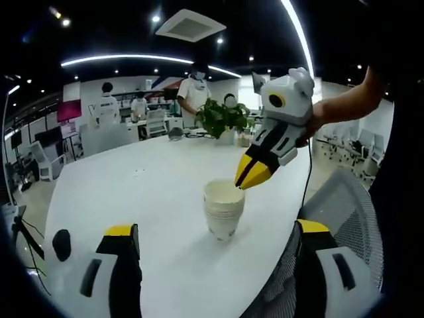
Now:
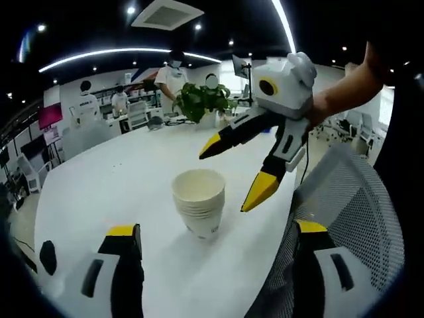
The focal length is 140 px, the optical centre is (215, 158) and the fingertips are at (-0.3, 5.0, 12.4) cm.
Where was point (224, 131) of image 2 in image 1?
[249, 151]
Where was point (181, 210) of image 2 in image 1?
[207, 212]
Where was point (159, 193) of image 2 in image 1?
[178, 201]
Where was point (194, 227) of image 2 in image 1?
[215, 229]
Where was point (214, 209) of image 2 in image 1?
[233, 215]
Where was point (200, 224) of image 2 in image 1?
[220, 226]
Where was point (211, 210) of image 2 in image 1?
[231, 216]
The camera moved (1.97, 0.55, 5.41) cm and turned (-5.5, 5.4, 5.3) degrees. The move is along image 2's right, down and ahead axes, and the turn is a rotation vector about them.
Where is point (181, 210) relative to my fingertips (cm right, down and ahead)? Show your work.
Same point in image 1: (207, 212)
Lens distortion: too large to triangulate
Estimated depth ~ 17.3 cm
Right of the camera ~ -4.4 cm
Down from the camera ~ 6.9 cm
Offset = (right, down, depth) - fingertips = (-4.4, 6.9, 17.3) - (-0.3, 5.0, 12.4) = (-4.1, 1.9, 4.9) cm
Would closing now pinch that exact spot? no
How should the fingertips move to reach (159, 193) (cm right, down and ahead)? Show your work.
Same point in image 1: (178, 201)
Lens distortion: too large to triangulate
Estimated depth ~ 33.9 cm
Right of the camera ~ -14.4 cm
Down from the camera ~ 9.2 cm
Offset = (right, down, depth) - fingertips = (-14.4, 9.2, 33.9) - (-0.3, 5.0, 12.4) = (-14.1, 4.2, 21.5) cm
Would closing now pinch that exact spot? no
